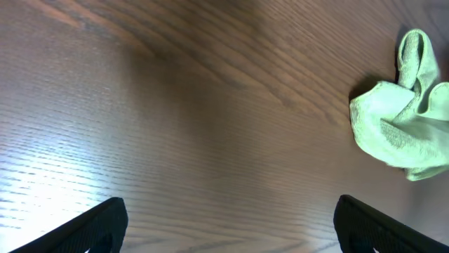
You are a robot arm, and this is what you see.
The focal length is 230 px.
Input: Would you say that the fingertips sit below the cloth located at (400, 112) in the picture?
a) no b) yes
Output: b) yes
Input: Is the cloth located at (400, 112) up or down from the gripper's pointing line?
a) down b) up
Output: a) down
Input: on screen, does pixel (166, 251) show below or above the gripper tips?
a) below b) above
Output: a) below
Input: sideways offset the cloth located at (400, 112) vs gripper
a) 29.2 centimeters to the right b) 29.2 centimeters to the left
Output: a) 29.2 centimeters to the right
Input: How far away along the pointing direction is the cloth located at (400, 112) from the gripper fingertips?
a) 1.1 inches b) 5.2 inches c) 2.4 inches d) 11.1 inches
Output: d) 11.1 inches
